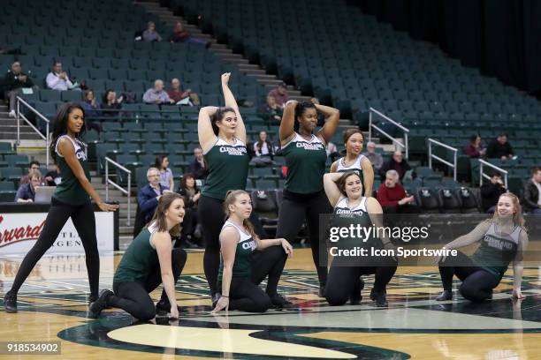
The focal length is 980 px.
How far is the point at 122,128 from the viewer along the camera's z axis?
53.8 ft

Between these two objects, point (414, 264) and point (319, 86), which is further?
point (319, 86)

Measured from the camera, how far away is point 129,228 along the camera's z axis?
14570 mm

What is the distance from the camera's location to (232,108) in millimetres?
7016

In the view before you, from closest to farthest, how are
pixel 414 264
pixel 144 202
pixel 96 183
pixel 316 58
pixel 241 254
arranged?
pixel 241 254
pixel 414 264
pixel 144 202
pixel 96 183
pixel 316 58

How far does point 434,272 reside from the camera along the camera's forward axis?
1007 cm

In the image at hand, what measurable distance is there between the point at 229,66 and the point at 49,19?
3.85m

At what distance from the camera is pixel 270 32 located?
2325cm

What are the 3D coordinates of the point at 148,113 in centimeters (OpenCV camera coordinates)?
(-217, -118, 1738)

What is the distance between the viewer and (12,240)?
12336 millimetres

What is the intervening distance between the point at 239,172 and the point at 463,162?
1171 cm

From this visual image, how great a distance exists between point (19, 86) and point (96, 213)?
481cm

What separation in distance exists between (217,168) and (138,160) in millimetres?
8665

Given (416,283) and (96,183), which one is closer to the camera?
(416,283)

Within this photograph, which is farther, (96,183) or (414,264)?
(96,183)

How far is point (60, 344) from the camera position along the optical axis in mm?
5332

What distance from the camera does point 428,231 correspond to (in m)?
13.5

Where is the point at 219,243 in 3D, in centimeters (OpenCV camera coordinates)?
(-36, 45, 693)

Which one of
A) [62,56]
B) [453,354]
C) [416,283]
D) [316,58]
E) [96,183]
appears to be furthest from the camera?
[316,58]

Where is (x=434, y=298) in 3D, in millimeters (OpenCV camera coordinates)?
(1272, 923, 7594)

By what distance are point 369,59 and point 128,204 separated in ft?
34.1

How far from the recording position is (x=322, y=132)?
7.58m

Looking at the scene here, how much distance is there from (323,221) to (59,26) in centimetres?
1386
